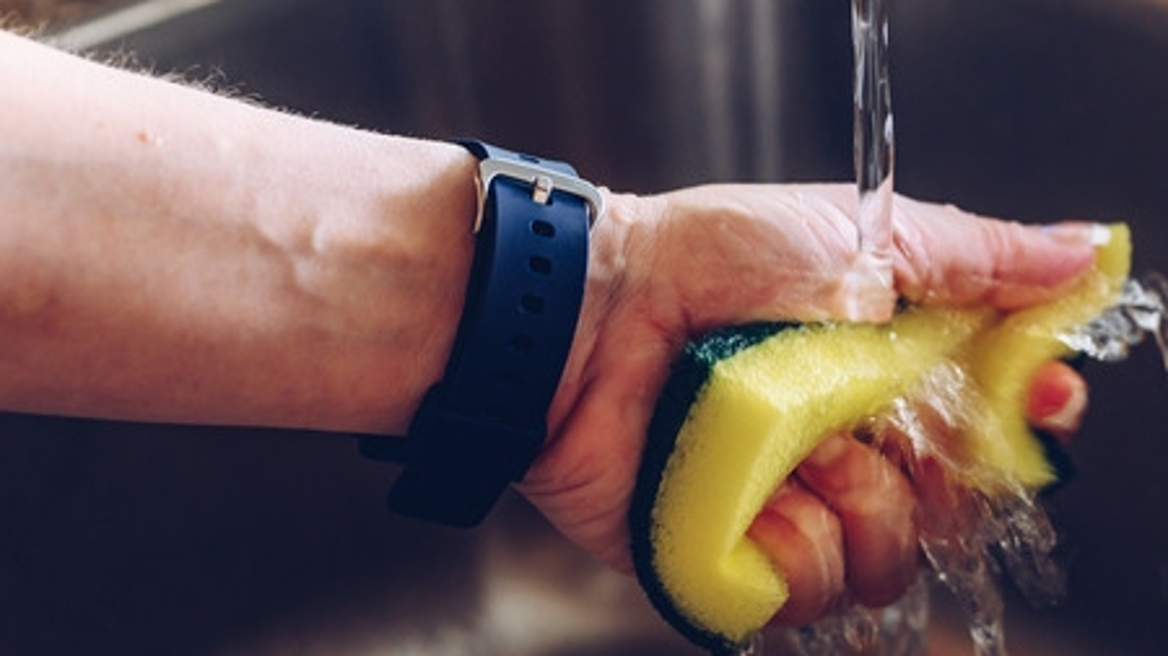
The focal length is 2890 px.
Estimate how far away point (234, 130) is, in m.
0.492
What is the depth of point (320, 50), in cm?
63.2
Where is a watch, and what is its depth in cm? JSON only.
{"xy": [499, 340], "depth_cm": 49.4}
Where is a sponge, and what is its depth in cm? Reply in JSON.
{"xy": [808, 403], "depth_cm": 48.9}
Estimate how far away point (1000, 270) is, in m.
0.528
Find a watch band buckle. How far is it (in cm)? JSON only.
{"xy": [535, 180], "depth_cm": 50.5}
